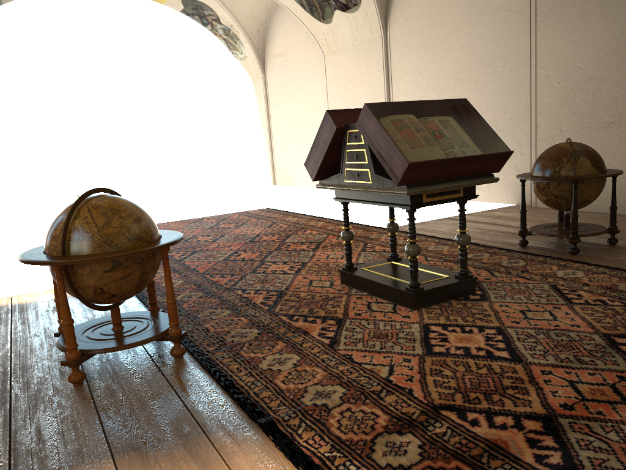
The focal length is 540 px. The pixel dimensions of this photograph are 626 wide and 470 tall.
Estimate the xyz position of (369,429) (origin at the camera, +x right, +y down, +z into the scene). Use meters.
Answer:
(0.33, 1.06, 3.12)

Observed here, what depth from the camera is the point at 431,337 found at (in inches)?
175

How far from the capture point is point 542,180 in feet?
22.3

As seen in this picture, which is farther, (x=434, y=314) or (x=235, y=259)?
(x=235, y=259)

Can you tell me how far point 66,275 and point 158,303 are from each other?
2074mm

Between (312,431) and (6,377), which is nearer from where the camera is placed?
(312,431)

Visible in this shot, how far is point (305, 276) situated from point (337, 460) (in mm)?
3963

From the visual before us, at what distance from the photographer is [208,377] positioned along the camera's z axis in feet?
13.4

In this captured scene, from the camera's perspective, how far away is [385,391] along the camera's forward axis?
358 centimetres

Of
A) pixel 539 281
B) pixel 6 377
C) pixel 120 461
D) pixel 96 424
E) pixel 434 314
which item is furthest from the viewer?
pixel 539 281

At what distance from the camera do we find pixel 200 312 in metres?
5.62

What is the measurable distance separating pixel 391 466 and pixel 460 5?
11474 millimetres

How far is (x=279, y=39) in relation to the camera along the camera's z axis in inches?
769

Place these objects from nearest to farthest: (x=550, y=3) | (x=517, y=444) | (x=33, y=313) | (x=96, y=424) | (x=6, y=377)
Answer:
(x=517, y=444)
(x=96, y=424)
(x=6, y=377)
(x=33, y=313)
(x=550, y=3)

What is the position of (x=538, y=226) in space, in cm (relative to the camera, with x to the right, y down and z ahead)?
(317, -28, 763)

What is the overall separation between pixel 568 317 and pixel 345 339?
1.92 meters

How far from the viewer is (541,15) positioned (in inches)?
396

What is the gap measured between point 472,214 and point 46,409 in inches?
340

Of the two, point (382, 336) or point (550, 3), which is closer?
point (382, 336)

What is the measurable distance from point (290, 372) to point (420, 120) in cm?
260

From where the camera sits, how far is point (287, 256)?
8.04 m

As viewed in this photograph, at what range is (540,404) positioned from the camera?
3.24 metres

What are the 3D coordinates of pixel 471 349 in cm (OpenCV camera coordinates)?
(121, 79, 413)
